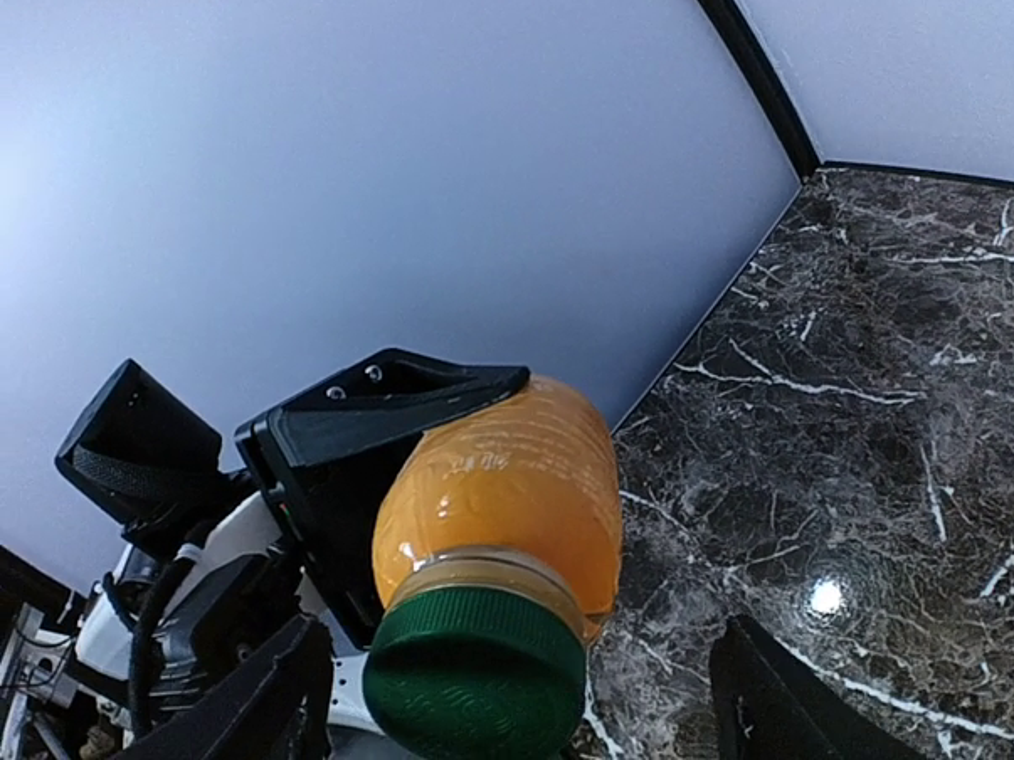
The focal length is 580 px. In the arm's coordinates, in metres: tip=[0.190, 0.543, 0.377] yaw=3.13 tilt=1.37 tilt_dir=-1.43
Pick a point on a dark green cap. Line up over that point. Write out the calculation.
Dark green cap: pixel (476, 671)
Where the gripper would land: (524, 650)
Offset right in the image ≈ -0.005 m
Offset up in the image ≈ -0.005 m
Image right, in the arm's axes = (cos(yaw), sin(yaw)) = (cos(3.13), sin(3.13)) = (-1.000, 0.012)
Image up, in the arm's axes = (-sin(yaw), cos(yaw)) = (-0.012, -1.000)
Move = offset right × image right + offset up × image up = -0.005 × (-1.000, 0.012) + (-0.005) × (-0.012, -1.000) = (0.005, 0.005) m
Goal = tip + move = (0.190, 0.543) + (0.005, 0.005) = (0.195, 0.548) m
Length of the move = √(0.005² + 0.005²) = 0.007 m
Lined up already (within 0.02 m)? 0.007 < 0.02, so yes
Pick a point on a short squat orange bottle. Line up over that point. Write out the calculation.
Short squat orange bottle: pixel (498, 537)
Where the gripper would land: (524, 650)
Offset right in the image ≈ -0.004 m
Offset up in the image ≈ 0.025 m
Image right, in the arm's axes = (cos(yaw), sin(yaw)) = (cos(3.13), sin(3.13)) = (-1.000, 0.012)
Image up, in the arm's axes = (-sin(yaw), cos(yaw)) = (-0.012, -1.000)
Move = offset right × image right + offset up × image up = -0.004 × (-1.000, 0.012) + 0.025 × (-0.012, -1.000) = (0.004, -0.025) m
Goal = tip + move = (0.190, 0.543) + (0.004, -0.025) = (0.194, 0.518) m
Length of the move = √(0.004² + (-0.025)²) = 0.025 m
Lined up already (within 0.02 m)? 0.025 ≥ 0.02, so no
